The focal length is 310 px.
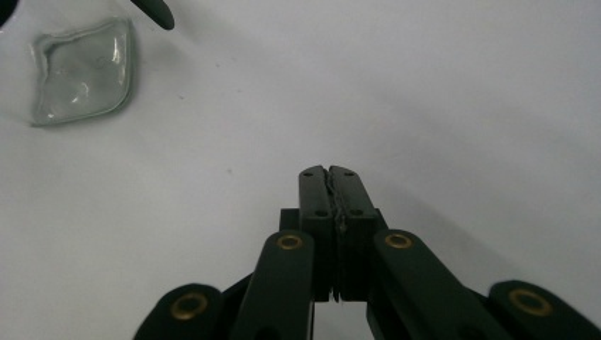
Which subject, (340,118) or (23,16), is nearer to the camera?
(340,118)

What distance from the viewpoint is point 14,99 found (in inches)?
7.42

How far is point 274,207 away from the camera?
5.93 inches

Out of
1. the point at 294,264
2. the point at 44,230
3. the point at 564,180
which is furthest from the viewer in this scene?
the point at 44,230

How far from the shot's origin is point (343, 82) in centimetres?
16.2

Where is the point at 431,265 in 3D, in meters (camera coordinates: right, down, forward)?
(0.026, 0.019, 0.061)

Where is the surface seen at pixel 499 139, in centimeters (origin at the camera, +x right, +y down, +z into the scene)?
(9.4, -1.4, 14.4)

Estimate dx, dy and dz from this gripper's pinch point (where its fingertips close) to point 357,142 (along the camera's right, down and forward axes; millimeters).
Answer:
(20, -20, 41)

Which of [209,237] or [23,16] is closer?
[209,237]

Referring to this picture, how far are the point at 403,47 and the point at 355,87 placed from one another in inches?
1.33

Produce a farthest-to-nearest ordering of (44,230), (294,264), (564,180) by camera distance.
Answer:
(44,230) → (564,180) → (294,264)

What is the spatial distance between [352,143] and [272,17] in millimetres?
90

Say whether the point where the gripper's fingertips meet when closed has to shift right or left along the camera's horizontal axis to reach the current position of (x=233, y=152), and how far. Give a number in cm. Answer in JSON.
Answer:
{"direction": "left", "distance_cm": 4.4}

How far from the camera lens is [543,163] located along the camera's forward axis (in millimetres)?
139

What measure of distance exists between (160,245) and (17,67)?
0.513 feet

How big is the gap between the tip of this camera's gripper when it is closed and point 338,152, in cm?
4.5

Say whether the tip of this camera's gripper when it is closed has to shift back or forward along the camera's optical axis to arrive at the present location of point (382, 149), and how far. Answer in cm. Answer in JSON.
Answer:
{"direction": "forward", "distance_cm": 3.8}

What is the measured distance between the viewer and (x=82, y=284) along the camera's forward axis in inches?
6.06

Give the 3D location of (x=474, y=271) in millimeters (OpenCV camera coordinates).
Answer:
(75, 44, 132)

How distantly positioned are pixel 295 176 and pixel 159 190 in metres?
0.072

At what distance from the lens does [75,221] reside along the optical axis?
0.163 m

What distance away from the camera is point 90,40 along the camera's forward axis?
0.631 feet

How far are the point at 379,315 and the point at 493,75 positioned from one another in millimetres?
139

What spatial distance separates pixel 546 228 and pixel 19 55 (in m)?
0.310

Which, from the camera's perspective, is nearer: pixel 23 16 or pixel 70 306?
pixel 70 306

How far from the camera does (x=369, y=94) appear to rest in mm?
158

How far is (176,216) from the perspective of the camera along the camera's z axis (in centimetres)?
15.6
